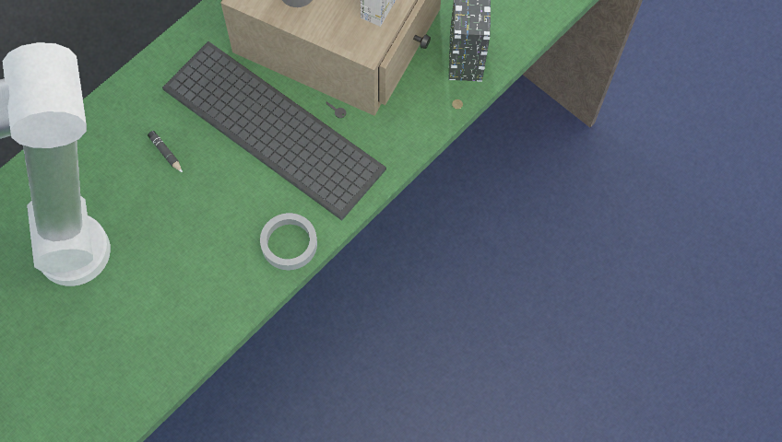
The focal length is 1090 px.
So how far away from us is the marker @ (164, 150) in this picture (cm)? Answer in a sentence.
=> It's 199 centimetres away.
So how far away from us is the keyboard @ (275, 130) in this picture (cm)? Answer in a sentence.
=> It's 201 centimetres away.
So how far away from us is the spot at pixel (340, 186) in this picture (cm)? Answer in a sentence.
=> It's 197 centimetres away.
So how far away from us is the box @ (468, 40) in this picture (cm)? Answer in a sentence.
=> It's 194 centimetres away.
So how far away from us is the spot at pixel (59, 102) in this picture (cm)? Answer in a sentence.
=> It's 140 centimetres away.
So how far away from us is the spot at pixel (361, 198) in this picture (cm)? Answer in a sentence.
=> It's 197 centimetres away.
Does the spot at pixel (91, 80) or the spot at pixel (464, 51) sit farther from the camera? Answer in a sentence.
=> The more distant is the spot at pixel (91, 80).
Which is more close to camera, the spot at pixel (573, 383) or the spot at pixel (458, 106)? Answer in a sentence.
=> The spot at pixel (458, 106) is nearer.
